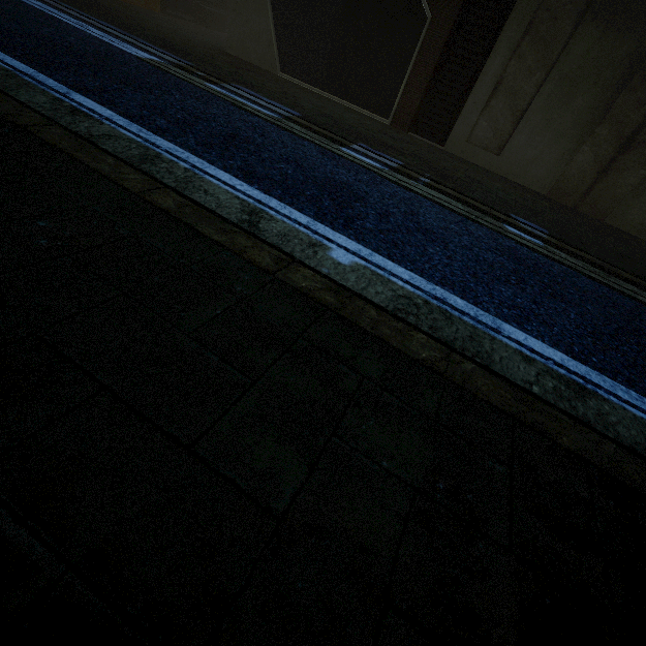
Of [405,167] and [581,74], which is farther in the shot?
[581,74]

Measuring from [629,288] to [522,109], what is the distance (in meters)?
6.26

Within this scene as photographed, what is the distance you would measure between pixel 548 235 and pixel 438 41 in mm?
6665

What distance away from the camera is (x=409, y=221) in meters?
3.96

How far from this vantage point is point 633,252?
6.76m

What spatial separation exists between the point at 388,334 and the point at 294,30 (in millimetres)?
12069

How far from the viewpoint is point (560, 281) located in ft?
13.3

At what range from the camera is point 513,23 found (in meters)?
7.88

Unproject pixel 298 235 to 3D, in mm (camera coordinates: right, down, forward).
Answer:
(-208, -747, 2779)

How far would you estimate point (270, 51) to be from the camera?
34.6 ft

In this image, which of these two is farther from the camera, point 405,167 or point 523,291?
point 405,167

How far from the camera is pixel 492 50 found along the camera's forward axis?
8.29 m

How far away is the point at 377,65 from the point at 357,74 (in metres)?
0.65

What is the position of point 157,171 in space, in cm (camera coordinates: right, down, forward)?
(-146, -135, 290)

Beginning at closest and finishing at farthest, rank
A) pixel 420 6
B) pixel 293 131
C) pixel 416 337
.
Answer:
pixel 416 337 → pixel 293 131 → pixel 420 6

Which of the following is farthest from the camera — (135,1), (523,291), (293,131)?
(135,1)

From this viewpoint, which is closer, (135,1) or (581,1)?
(581,1)

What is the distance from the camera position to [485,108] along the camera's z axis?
8.80m

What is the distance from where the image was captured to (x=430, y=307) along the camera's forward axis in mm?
2567

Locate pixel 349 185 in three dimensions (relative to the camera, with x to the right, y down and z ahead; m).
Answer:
(0.35, -1.80, 4.29)

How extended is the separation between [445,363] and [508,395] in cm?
41

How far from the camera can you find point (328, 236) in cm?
295

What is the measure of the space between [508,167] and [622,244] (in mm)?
3620
